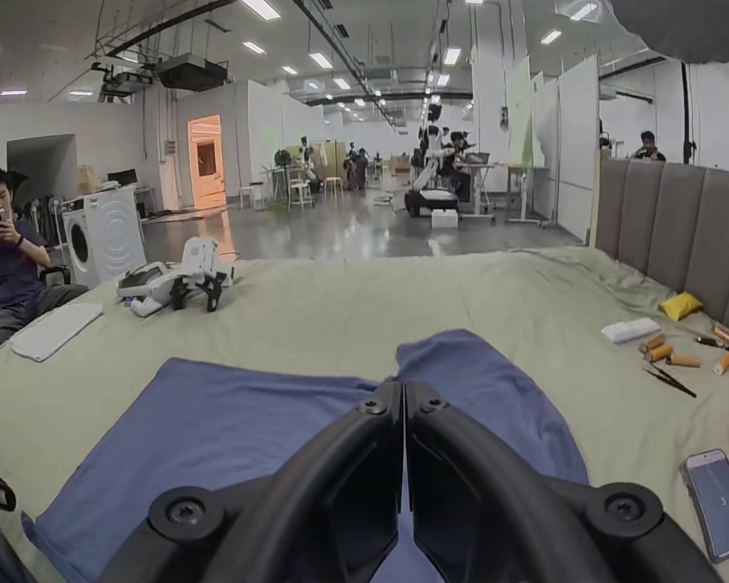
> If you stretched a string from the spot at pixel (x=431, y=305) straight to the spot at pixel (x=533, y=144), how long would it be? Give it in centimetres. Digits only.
341.2
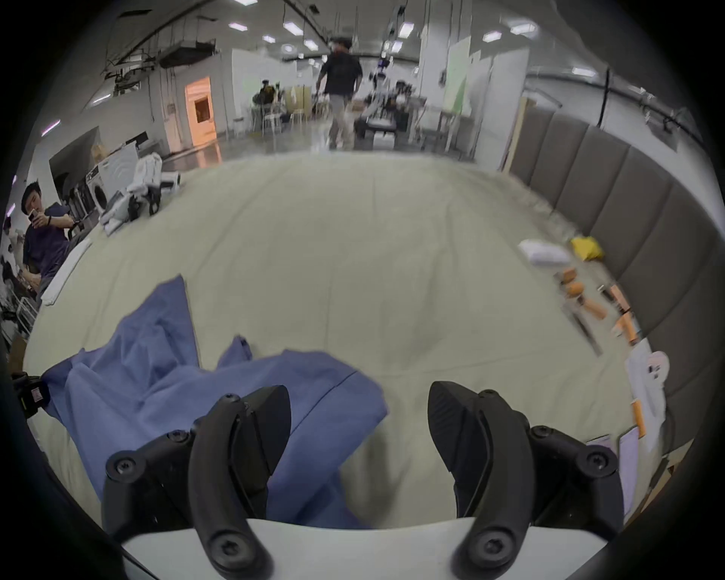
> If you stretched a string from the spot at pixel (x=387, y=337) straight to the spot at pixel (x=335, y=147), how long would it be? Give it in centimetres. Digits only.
330.8
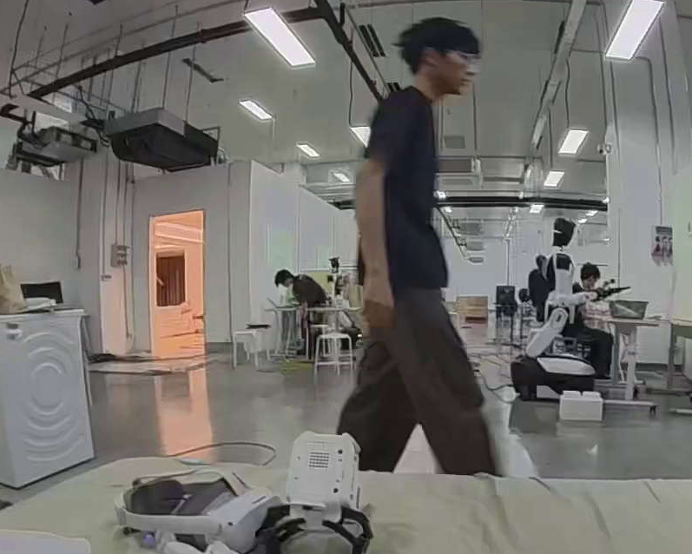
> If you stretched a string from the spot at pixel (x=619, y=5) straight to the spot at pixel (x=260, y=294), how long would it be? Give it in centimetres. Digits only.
618.3
